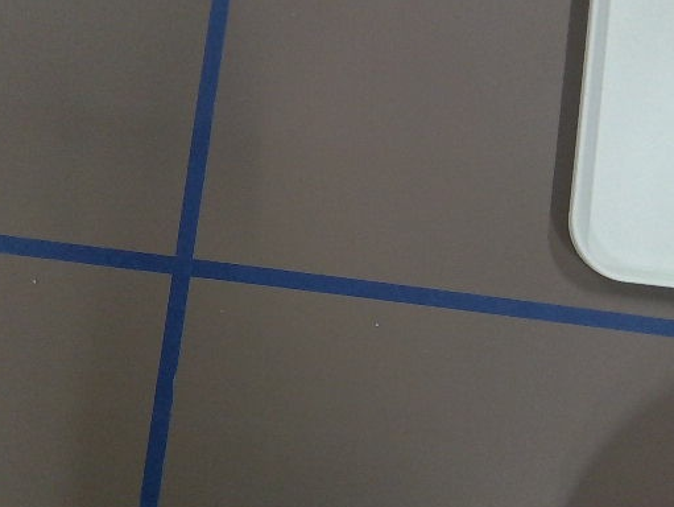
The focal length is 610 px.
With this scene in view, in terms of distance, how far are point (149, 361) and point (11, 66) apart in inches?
7.24

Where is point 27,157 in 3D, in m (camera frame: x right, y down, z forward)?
(-0.173, -0.054, 0.353)

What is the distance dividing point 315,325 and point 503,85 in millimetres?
178

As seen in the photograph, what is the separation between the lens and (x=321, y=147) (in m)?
0.355

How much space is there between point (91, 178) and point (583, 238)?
0.921 ft

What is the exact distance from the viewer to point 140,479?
1.120 feet

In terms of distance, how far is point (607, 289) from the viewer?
0.350 metres

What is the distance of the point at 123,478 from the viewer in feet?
1.119

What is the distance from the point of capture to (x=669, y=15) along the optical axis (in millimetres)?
359

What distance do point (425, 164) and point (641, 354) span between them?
6.59 inches

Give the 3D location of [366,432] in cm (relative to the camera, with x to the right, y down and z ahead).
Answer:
(1.6, 10.0, 34.4)

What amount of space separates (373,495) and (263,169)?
7.63 inches

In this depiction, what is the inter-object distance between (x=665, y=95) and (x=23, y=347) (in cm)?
39.5

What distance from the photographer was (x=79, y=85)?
356 mm

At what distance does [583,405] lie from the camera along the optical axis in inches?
13.61

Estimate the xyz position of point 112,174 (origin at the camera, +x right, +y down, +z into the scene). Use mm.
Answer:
(-126, -44, 353)

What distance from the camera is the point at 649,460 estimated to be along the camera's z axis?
1.127 feet

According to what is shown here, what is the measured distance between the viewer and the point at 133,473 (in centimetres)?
34.1
